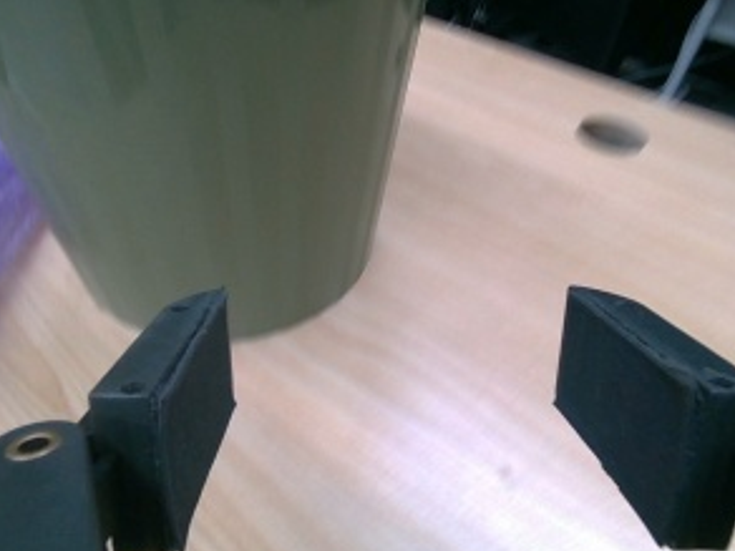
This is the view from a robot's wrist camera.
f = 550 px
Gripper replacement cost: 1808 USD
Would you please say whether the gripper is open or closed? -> The gripper is open.
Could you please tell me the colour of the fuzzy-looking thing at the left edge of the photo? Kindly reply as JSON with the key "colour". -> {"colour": "purple"}
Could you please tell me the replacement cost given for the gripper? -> 1808 USD
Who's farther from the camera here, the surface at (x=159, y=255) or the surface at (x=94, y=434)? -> surface at (x=159, y=255)
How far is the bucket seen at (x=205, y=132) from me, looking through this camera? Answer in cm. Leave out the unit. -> 17.1
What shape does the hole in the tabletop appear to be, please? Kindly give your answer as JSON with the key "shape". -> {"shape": "oval"}
